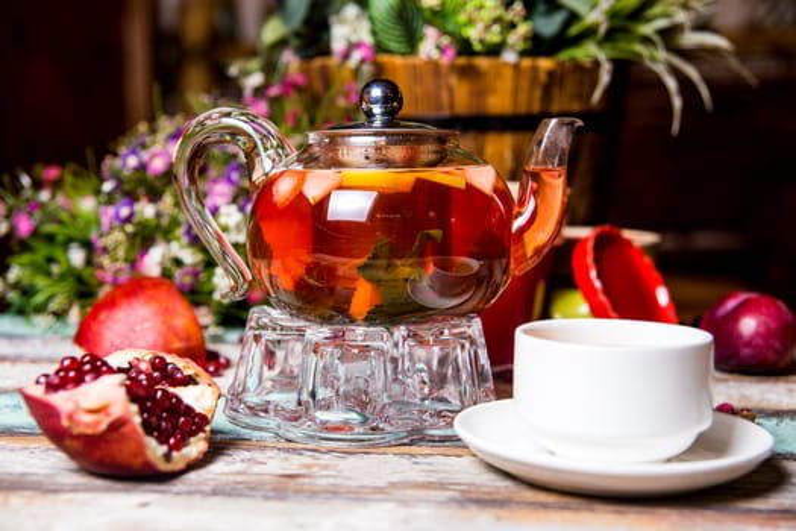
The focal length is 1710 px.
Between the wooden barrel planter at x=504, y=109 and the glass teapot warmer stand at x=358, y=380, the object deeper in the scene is the wooden barrel planter.
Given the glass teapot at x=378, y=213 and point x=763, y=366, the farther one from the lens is point x=763, y=366.
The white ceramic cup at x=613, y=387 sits 76 centimeters from the camera.
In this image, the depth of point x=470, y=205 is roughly 89 centimeters.
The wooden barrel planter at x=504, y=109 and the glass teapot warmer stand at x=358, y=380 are 48 centimeters apart.
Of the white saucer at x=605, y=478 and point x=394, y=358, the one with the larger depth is point x=394, y=358.
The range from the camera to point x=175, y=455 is 80 centimeters.
